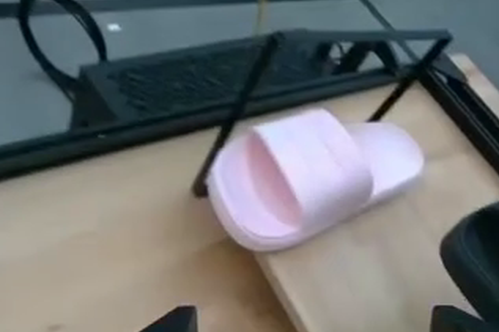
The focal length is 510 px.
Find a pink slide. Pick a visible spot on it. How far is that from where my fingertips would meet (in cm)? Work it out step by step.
Where the fingertips would meet: at (315, 324), depth ≈ 11.0 cm
Pink slide: at (307, 169), depth ≈ 38.4 cm
Forward = object depth − fingertip depth = 38.4 − 11.0 = 27.4 cm
Right of the fingertips ≈ 1.9 cm
Down from the fingertips ≈ -6.9 cm
Straight-line distance = √(forward² + right² + down²) = √(27.4² + 1.9² + (-6.9)²) = 28.3 cm
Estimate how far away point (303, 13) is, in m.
2.381
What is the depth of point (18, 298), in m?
0.347
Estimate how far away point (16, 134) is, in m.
1.376
